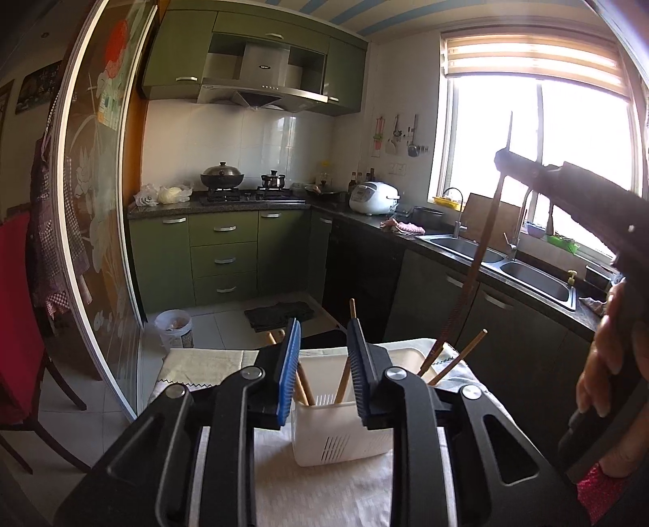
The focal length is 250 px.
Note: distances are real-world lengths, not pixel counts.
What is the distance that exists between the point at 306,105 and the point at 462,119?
1.197m

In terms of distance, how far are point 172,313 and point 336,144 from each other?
1990 mm

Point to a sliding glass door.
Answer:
(102, 203)

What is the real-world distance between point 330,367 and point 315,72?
2216 mm

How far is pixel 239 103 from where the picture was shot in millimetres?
1617

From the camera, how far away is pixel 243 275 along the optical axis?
171.4 centimetres

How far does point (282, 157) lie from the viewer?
6.730 ft

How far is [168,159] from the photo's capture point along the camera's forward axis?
1551mm

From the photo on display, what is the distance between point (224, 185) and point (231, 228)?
1.090 ft

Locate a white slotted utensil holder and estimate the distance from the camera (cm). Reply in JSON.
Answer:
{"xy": [341, 438], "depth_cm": 21.2}

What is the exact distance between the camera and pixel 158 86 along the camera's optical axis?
40.92 inches

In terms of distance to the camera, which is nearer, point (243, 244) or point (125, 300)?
point (125, 300)

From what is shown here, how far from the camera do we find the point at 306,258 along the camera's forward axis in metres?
1.932

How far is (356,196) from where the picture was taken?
62.72 inches

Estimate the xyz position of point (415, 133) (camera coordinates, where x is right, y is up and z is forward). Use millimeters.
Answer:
(675, 962, 1541)

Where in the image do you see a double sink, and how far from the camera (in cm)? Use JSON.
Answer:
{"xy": [503, 264], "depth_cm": 90.0}

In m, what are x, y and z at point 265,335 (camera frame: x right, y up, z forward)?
(-0.381, -0.460, 1.585)

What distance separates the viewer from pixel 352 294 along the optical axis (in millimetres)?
1493

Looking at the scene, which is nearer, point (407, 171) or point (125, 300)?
point (125, 300)

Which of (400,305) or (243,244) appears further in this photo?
(243,244)
